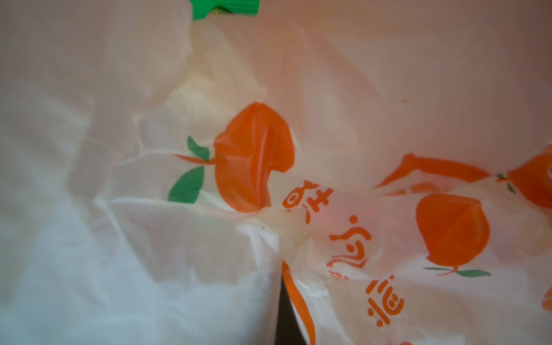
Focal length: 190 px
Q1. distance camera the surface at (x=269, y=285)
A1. ~8.0 cm

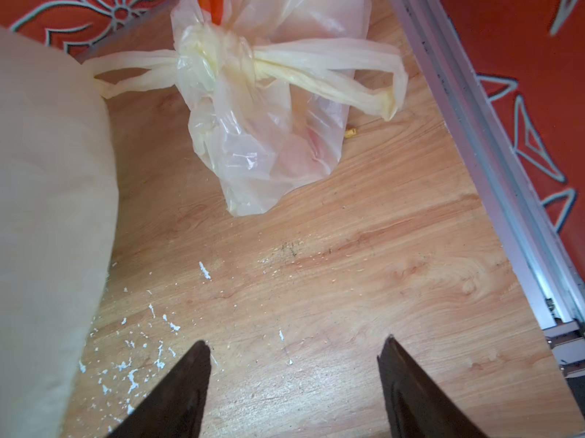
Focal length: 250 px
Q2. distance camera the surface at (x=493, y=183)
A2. ~31.5 cm

